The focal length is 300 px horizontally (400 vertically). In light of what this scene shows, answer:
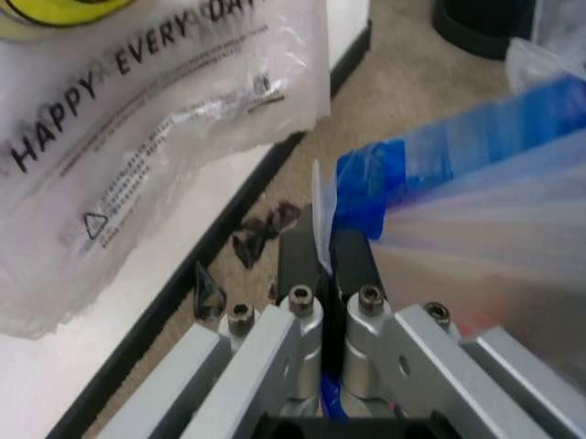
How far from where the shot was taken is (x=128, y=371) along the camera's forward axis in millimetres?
449

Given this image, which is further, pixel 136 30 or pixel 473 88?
pixel 473 88

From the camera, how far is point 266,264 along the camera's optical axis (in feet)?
1.707

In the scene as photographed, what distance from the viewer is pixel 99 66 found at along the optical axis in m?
0.226

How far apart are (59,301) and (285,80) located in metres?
0.250

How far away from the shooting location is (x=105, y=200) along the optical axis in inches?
10.28

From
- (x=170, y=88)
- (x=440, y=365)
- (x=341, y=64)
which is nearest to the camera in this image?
(x=440, y=365)

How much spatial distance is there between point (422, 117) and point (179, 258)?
0.520m

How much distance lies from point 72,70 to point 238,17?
13.1 centimetres

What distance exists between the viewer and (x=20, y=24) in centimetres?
18.4

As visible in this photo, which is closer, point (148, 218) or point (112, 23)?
point (112, 23)

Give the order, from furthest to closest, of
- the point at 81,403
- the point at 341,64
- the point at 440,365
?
the point at 341,64, the point at 81,403, the point at 440,365

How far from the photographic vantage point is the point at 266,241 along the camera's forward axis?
21.15 inches

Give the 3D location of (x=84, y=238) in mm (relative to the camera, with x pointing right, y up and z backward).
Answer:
(-179, -11, -254)

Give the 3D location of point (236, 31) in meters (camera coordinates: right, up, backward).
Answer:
(-0.049, 0.125, -0.261)

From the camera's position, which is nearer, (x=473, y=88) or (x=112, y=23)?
(x=112, y=23)

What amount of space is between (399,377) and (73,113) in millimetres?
262

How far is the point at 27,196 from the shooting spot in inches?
8.39

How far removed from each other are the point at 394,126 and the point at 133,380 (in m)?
0.586

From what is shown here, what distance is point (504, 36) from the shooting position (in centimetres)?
60.0

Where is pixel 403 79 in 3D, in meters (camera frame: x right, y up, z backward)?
(0.251, 0.242, -0.673)

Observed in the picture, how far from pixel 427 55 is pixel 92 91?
0.700 metres

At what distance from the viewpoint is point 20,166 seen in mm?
205
